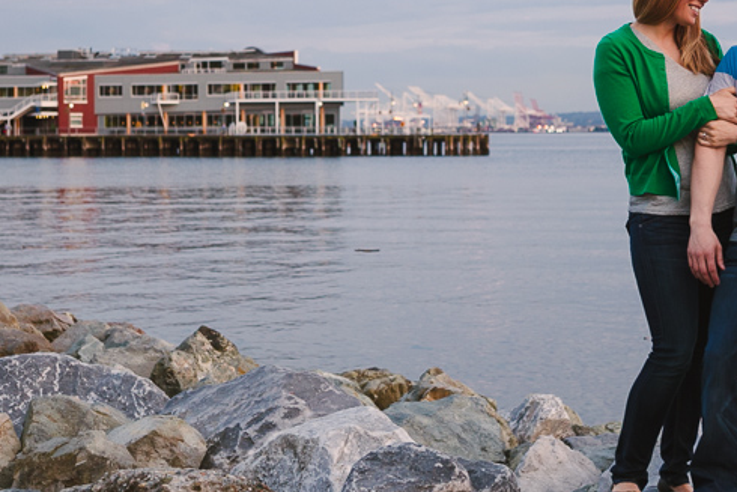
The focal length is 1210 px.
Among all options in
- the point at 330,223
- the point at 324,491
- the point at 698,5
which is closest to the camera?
the point at 698,5

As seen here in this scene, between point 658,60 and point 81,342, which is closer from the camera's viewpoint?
point 658,60

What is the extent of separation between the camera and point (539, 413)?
811 cm

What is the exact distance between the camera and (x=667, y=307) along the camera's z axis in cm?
413

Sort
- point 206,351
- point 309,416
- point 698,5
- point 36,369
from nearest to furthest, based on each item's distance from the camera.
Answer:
point 698,5 < point 309,416 < point 36,369 < point 206,351

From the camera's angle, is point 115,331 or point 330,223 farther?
point 330,223

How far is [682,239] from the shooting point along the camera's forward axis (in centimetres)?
410

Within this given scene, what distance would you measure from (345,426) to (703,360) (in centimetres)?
177

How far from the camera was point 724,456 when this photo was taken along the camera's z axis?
422 cm

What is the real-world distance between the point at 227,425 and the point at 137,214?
107 feet

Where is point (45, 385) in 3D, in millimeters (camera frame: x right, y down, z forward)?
(-1882, 812, 7480)

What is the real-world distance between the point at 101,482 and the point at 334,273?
58.5ft

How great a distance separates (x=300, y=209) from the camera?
3993cm

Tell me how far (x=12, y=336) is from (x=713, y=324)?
25.5ft

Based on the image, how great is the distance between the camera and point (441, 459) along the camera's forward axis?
479 cm

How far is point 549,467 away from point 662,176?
2.08m

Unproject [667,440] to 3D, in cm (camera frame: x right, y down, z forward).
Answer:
(112, 73, 452)

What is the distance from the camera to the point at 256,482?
4912 millimetres

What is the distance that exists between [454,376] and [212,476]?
8994mm

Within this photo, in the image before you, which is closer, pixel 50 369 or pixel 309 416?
pixel 309 416

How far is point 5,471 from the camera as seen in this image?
18.5ft

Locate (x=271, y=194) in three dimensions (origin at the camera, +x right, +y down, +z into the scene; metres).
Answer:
(-3.79, -2.04, 48.61)

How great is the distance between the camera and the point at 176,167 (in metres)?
76.9
